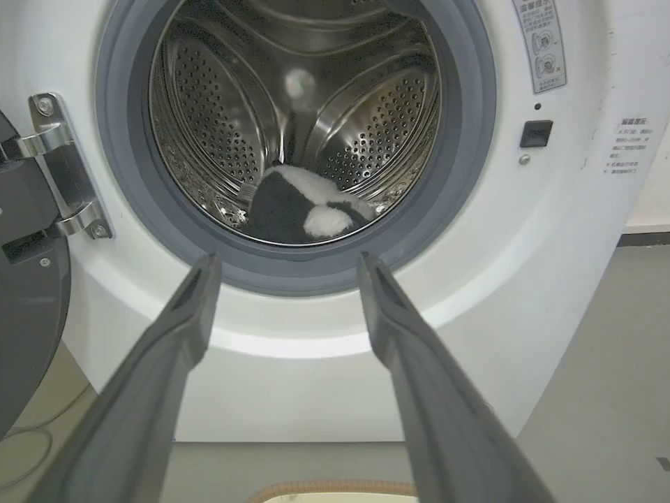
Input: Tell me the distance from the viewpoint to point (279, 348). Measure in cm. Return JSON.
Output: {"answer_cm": 41.9}
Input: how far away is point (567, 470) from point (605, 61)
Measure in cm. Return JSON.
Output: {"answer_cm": 55.6}
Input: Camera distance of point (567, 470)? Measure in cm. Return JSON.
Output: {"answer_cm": 53.3}
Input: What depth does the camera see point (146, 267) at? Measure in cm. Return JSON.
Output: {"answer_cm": 35.7}
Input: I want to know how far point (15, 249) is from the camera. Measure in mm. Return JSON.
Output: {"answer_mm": 256}
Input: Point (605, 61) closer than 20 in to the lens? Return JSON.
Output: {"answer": true}
